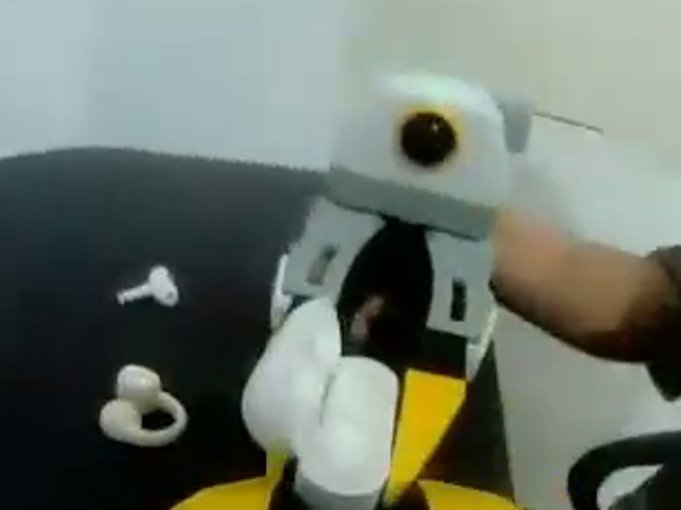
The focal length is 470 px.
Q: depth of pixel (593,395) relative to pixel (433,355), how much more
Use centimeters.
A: 60.0 centimeters
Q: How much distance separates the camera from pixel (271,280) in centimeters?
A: 28.7 centimeters
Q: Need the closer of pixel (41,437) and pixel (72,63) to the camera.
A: Pixel (41,437)
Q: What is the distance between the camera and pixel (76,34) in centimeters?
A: 74.1 centimeters
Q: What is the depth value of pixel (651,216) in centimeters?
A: 66.5 centimeters
